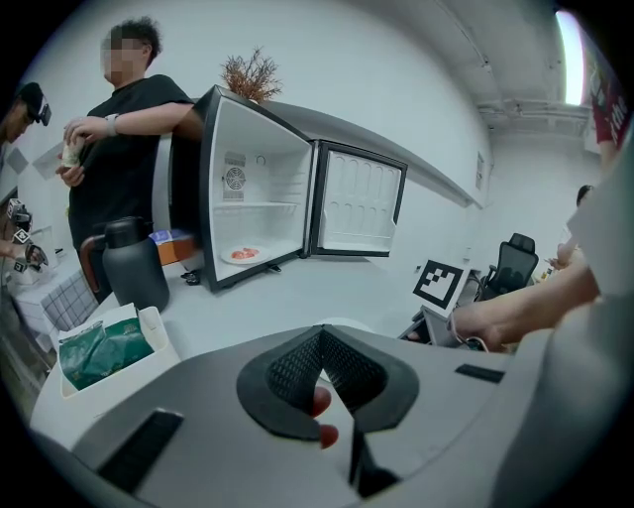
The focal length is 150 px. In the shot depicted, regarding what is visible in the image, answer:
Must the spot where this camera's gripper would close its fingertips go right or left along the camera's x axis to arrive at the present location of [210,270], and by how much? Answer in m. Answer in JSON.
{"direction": "left", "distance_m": 0.257}

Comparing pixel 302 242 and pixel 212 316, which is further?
pixel 302 242

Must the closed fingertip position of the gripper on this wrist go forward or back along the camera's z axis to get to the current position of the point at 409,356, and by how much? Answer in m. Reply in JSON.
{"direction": "back", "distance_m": 0.050}

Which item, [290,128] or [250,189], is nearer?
[290,128]

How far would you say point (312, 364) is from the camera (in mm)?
88

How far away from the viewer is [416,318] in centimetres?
16.3

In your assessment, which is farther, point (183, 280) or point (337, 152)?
point (337, 152)

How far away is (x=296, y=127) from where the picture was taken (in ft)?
2.388

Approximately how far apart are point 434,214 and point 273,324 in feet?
6.339

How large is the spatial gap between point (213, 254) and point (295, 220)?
370 millimetres

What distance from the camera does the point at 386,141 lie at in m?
0.823

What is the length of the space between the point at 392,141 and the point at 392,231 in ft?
2.265

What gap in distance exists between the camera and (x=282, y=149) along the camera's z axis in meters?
0.518

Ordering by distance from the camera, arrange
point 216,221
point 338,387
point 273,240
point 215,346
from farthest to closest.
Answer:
point 273,240 → point 216,221 → point 215,346 → point 338,387

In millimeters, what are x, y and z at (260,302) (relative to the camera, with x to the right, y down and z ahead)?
(-149, 129, 359)

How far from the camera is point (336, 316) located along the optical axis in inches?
13.82

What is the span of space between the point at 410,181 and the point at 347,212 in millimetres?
1033

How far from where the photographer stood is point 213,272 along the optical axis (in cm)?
30.9

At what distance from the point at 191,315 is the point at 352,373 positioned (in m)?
0.374

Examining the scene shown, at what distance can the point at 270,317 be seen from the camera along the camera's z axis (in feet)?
1.039

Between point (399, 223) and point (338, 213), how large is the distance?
969mm

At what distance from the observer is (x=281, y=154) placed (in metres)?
0.560

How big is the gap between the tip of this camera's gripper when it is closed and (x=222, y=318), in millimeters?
297

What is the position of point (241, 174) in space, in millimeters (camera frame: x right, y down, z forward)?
(-293, -297, 495)

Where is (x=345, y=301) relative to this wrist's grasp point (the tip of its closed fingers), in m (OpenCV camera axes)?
(0.069, 0.087, 0.301)

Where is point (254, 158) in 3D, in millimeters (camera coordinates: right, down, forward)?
(-262, -383, 525)

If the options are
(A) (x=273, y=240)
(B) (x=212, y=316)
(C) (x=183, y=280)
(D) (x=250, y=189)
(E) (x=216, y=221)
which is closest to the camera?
(B) (x=212, y=316)
